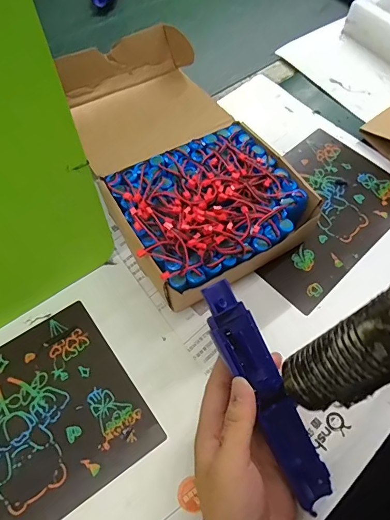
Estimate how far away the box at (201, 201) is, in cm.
42.6
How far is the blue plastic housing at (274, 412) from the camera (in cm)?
29.6
